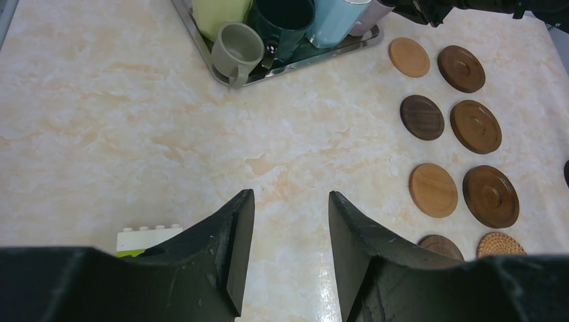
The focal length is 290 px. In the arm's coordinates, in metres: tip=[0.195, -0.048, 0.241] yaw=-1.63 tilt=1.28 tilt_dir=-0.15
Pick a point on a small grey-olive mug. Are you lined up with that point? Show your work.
Small grey-olive mug: pixel (231, 40)
Where the gripper would land if it went straight down: (236, 246)
Error right in the picture ≈ -0.033 m
Error up in the picture ≈ 0.273 m
Picture right, in the arm's axes = (cos(yaw), sin(yaw)) = (cos(-1.63), sin(-1.63)) = (-0.059, -0.998)
Picture up, in the arm's axes = (-sin(yaw), cos(yaw)) = (0.998, -0.059)
Move = error right * picture right + error up * picture up = -0.033 * (-0.059, -0.998) + 0.273 * (0.998, -0.059) = (0.274, 0.017) m
New position = tip + move = (0.195, -0.048) + (0.274, 0.017) = (0.469, -0.031) m
Length of the move = sqrt(0.274^2 + 0.017^2) = 0.275 m
Lined up (within 0.02 m)? 0.275 >= 0.02, so no
